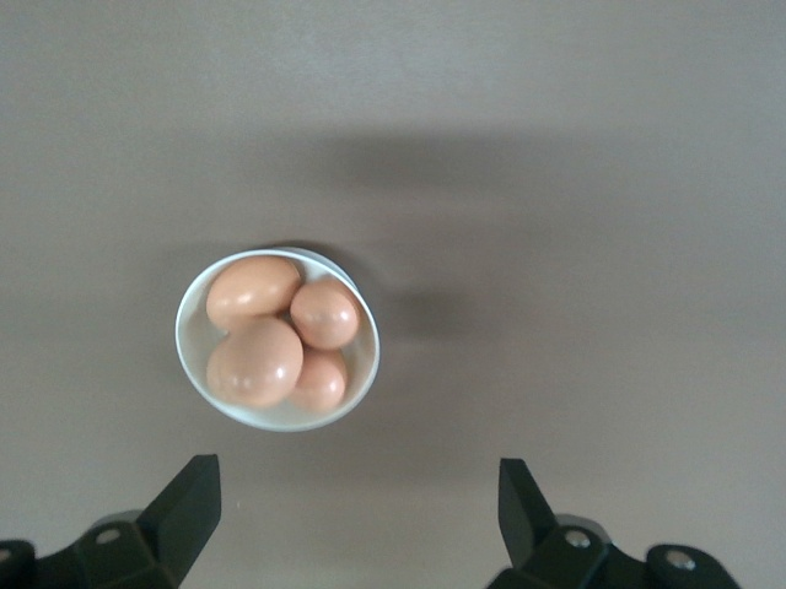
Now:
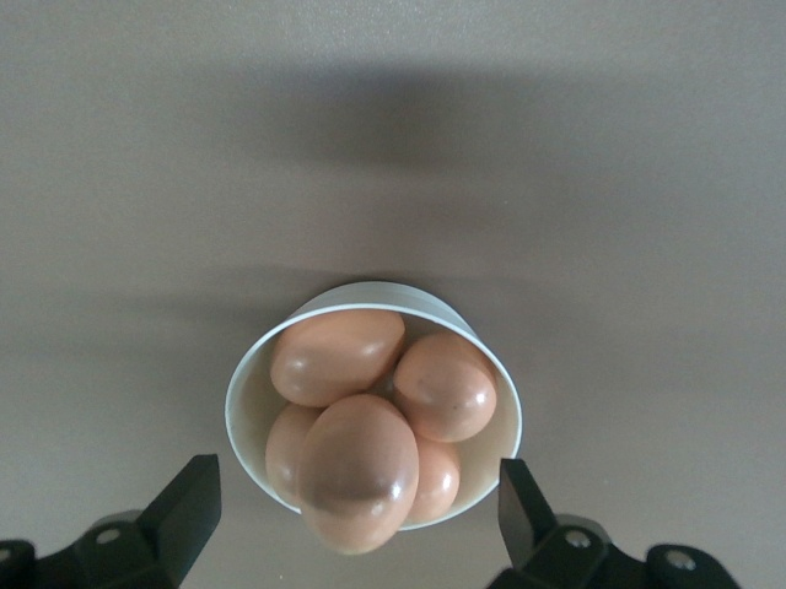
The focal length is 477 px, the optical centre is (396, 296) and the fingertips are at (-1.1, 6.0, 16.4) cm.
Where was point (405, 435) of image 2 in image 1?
[292, 339]
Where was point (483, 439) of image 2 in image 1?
[361, 355]
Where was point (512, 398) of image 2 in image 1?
[369, 318]
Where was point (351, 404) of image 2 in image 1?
[257, 322]
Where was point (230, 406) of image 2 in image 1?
[179, 335]
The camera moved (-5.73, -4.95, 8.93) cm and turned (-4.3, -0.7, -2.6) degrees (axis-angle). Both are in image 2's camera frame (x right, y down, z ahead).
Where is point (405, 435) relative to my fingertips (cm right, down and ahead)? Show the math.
In image 1: (292, 339)
Lens distortion: small
Without the rotation = (292, 339) rotated by (4.3, 0.7, 2.6) degrees = (297, 298)
Parallax in y = 298 - 435 = -137 px
Pixels from centre = 298 - 296 = 2 px
Depth = (focal length × move down - pixels from centre × move ahead) / parallax = (477 × (-4.95) - 2 × 8.93) / (-137) = (-2361.15 - 17.86) / (-137) = -2379.01 / (-137) = 17.4 cm
Right of the camera = (x - centre x) × depth / focal length = (405 - 396) × 17.4 / 477 = 0.3 cm
Down from the camera = (y - centre y) × depth / focal length = (435 - 296) × 17.4 / 477 = 5.1 cm
From the fingertips = (right, down, depth) - fingertips = (0.3, 5.1, 17.4) - (-1.1, 6.0, 16.4) = (1.4, -0.9, 1.0) cm
Between the fingers? maybe
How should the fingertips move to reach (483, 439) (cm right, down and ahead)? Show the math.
In image 1: (361, 355)
Lens distortion: small
Without the rotation = (361, 355) rotated by (4.3, 0.7, 2.6) degrees = (365, 317)
Parallax in y = 317 - 439 = -122 px
Pixels from centre = 317 - 296 = 21 px
Depth = (focal length × move down - pixels from centre × move ahead) / parallax = (477 × (-4.95) - 21 × 8.93) / (-122) = (-2361.15 - 187.53) / (-122) = -2548.68 / (-122) = 20.9 cm
Right of the camera = (x - centre x) × depth / focal length = (483 - 396) × 20.9 / 477 = 3.8 cm
Down from the camera = (y - centre y) × depth / focal length = (439 - 296) × 20.9 / 477 = 6.3 cm
From the fingertips = (right, down, depth) - fingertips = (3.8, 6.3, 20.9) - (-1.1, 6.0, 16.4) = (4.9, 0.3, 4.5) cm
Between the fingers? no
